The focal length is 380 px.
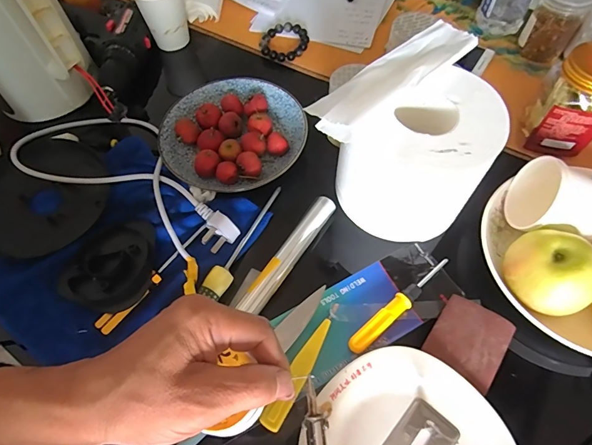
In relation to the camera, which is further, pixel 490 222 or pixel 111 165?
pixel 111 165

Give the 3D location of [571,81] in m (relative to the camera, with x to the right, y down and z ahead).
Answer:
(0.282, -0.144, 0.407)

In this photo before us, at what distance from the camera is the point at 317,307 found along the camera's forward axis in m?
0.380

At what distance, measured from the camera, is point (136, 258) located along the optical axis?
394 millimetres

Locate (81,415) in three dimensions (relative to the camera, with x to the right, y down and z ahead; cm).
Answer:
(-11.0, 9.9, 18.9)

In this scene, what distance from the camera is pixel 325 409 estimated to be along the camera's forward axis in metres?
0.325

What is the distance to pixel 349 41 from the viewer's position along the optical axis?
1.888 feet

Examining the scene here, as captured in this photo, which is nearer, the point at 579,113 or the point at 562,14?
the point at 579,113

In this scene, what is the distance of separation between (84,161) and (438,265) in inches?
16.74

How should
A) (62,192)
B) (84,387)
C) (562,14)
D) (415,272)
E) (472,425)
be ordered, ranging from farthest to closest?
(562,14) > (62,192) > (415,272) > (472,425) > (84,387)

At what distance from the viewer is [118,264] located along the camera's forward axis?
386 mm

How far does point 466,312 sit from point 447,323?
0.070 ft

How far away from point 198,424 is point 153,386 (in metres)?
0.031

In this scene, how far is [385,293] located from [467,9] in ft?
1.596

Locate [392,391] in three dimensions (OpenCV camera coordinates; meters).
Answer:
(0.085, 0.150, 0.339)

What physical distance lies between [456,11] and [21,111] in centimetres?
64.5

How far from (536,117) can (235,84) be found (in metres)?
0.360

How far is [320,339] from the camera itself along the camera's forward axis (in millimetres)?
363

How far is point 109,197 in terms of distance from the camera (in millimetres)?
437

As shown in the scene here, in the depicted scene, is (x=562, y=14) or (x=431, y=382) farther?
(x=562, y=14)

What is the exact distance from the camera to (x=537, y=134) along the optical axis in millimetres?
445

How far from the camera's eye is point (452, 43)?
0.389 meters

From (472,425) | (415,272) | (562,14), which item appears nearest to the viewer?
(472,425)
